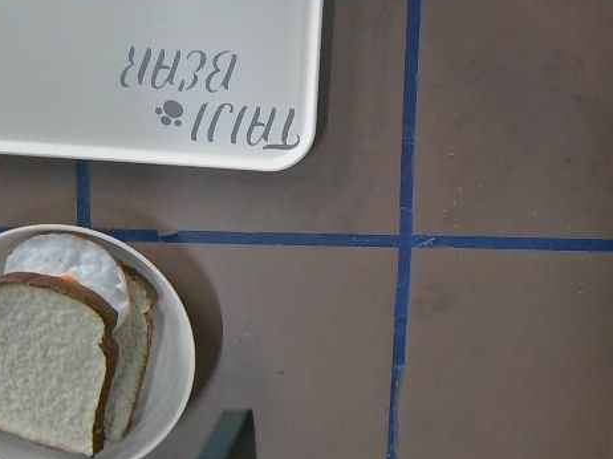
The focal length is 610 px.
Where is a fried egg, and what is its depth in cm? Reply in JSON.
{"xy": [67, 256], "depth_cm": 44.4}
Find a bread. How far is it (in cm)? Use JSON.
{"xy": [40, 357], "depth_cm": 44.0}
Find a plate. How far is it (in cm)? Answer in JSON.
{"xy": [167, 384], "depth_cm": 47.5}
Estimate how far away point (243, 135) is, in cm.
45.8
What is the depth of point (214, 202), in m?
0.465
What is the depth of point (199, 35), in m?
0.447
